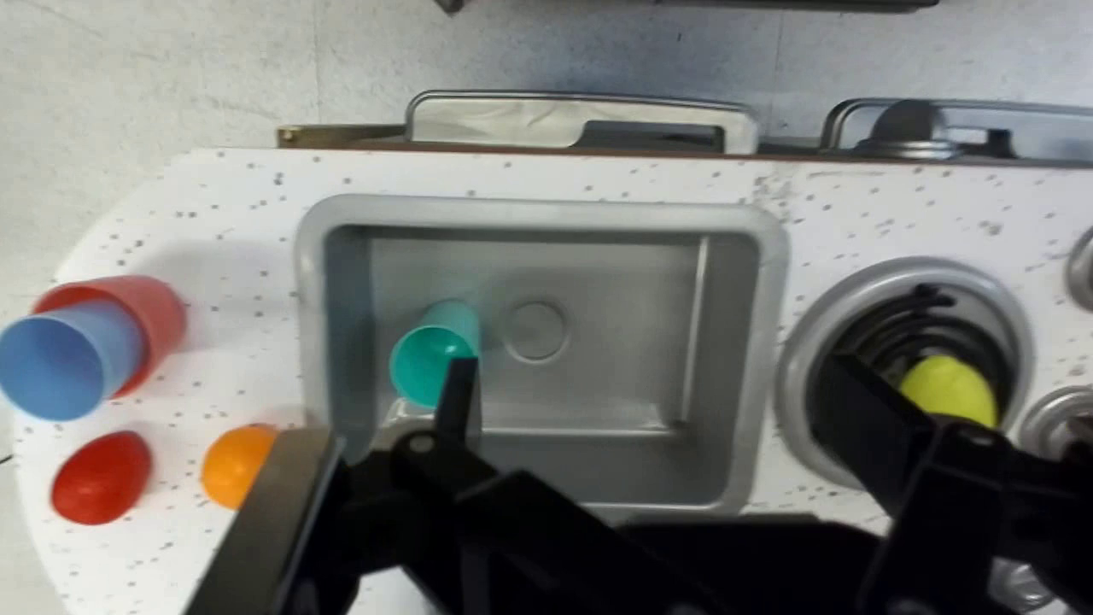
Q: How wide must the gripper open to fit around the yellow lemon located at 948,391? Use inches.
A: 1.1 inches
Q: Any idea how far the yellow lemon located at 948,391 is from the sink located at 547,213? Use inches.
A: 8.3 inches
Q: how far apart the coral-red cup located at 157,319 and the blue cup located at 68,358
Use inches.
A: 1.5 inches
